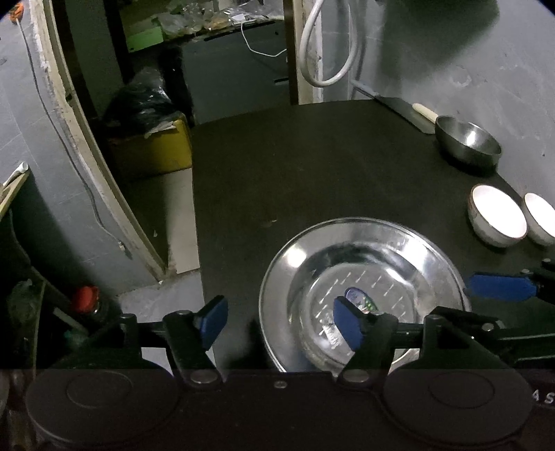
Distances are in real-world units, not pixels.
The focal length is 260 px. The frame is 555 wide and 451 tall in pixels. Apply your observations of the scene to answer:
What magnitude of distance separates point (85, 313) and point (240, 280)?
1.02m

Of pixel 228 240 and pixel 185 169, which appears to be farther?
pixel 185 169

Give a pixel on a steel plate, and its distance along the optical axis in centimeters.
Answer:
(364, 273), 20.0 centimeters

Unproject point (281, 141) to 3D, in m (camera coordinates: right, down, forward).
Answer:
(-0.001, -0.154, 0.394)

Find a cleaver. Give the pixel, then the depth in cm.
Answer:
(412,113), 46.1 cm

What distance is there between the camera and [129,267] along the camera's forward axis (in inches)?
39.62

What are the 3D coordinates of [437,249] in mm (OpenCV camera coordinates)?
(127, 9, 184)

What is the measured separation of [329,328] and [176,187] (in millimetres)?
1626

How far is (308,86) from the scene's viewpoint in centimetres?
72.9

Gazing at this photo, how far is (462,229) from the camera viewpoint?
0.26 meters

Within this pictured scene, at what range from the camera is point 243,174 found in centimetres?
34.3

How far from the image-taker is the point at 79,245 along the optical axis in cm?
81.2

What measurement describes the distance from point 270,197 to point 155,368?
0.26 metres

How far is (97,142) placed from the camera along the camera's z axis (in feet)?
2.17

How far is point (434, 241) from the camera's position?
24.9 centimetres

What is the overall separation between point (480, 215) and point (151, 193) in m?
1.74

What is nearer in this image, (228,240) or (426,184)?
(228,240)

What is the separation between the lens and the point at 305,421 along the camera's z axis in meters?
0.04
